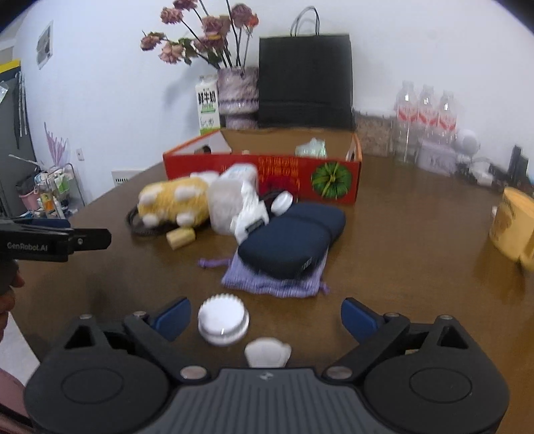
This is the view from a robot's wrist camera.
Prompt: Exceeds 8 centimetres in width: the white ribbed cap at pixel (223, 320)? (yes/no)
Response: no

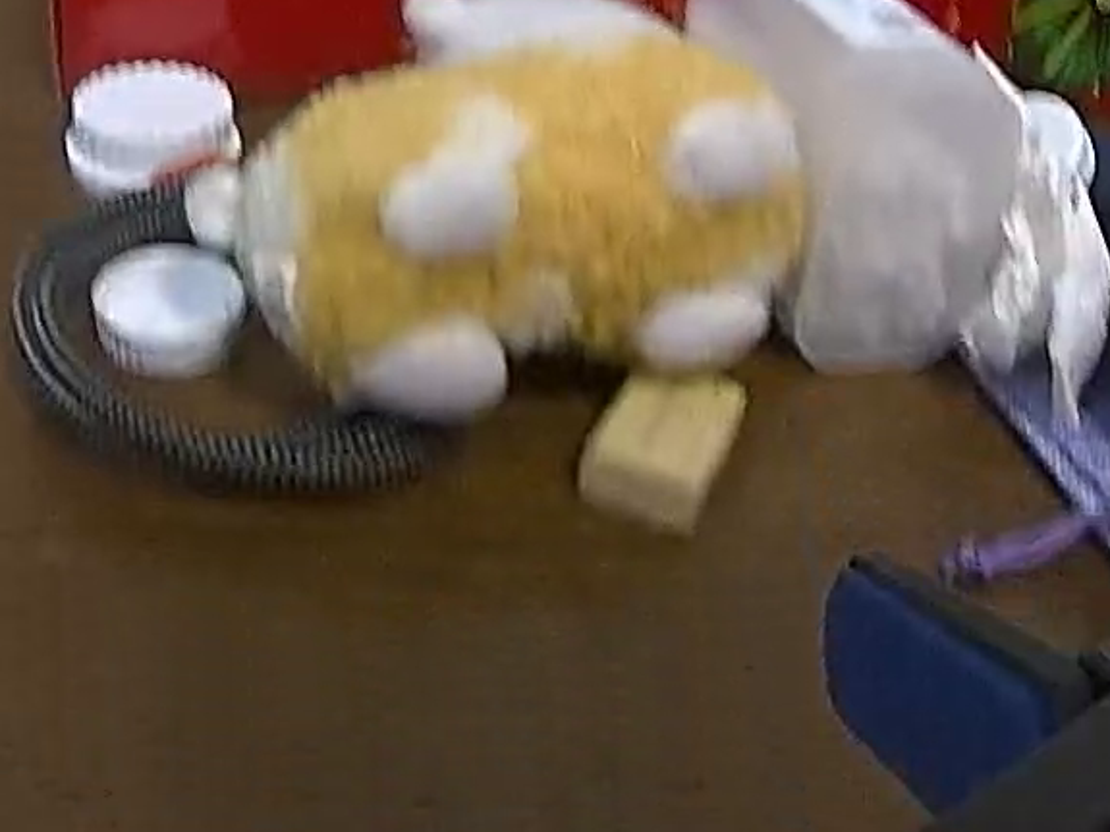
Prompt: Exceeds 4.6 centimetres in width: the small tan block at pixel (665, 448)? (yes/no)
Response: no

